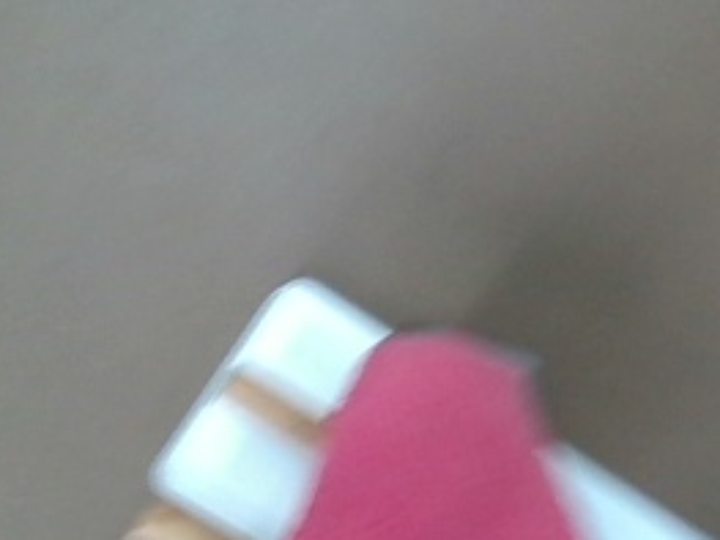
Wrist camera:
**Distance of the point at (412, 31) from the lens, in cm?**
Around 43.0 cm

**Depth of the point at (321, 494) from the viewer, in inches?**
Around 13.0 in

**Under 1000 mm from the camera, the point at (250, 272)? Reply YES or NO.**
YES

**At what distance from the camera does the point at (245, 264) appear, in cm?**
Around 44.1 cm

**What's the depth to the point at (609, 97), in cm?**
Around 43.4 cm

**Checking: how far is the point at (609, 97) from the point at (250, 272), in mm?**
Around 163 mm

